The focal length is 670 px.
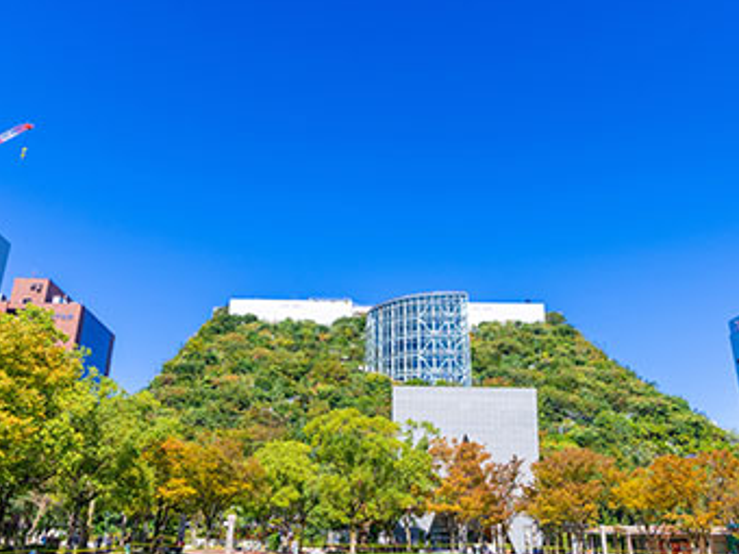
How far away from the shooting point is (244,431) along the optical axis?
7188 centimetres

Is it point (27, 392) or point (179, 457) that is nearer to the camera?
point (27, 392)

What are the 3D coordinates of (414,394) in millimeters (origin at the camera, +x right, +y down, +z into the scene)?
(4614, 12174, 71268)

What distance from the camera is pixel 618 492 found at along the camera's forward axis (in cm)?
4902

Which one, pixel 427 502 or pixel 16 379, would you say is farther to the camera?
pixel 427 502

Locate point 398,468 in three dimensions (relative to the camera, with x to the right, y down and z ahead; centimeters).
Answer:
(213, 1405, 5051)

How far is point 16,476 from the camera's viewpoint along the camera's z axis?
30.2 metres

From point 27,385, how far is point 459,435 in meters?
51.3

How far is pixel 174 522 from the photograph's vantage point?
6029cm

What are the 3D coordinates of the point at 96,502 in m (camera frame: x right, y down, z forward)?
(-16.97, 13.96, 42.24)

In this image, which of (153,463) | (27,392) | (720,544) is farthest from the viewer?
(720,544)

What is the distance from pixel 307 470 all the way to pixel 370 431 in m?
5.95

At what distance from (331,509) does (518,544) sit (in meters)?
25.5

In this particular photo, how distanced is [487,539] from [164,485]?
35195 millimetres

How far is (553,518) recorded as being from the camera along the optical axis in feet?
169

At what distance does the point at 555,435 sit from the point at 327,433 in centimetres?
3766

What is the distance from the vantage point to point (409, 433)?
59.1 m

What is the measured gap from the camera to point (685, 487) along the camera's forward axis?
1769 inches

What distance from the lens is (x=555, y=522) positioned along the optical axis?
176ft

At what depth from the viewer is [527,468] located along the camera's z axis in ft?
225

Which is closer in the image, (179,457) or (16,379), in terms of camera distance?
(16,379)

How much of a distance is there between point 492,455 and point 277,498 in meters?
29.4

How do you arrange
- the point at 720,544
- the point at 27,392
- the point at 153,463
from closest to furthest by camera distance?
the point at 27,392 → the point at 153,463 → the point at 720,544
